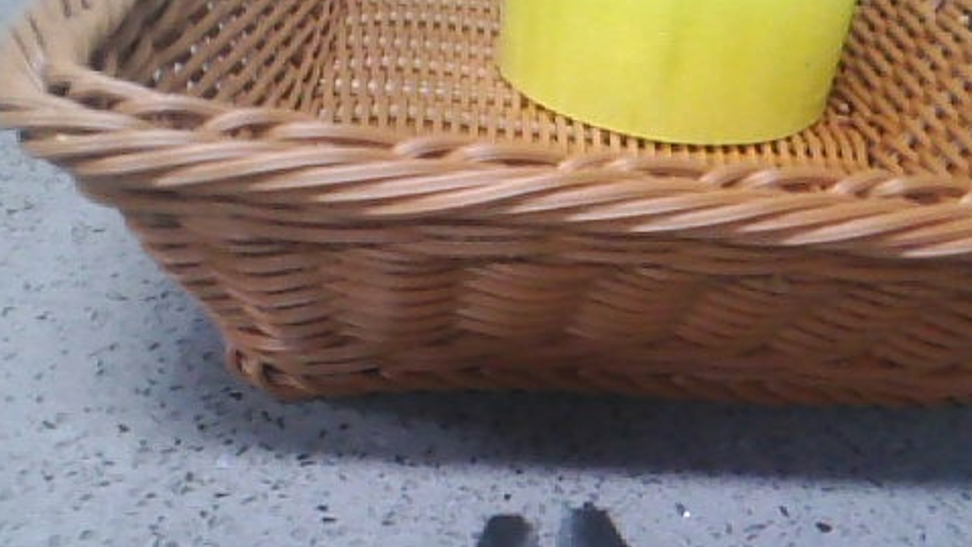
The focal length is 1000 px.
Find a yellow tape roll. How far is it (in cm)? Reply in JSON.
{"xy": [682, 15], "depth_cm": 27.5}
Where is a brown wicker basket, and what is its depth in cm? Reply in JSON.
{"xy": [568, 255], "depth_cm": 15.8}
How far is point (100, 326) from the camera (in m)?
0.209
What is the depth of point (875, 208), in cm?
15.4
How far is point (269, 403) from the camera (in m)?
0.197
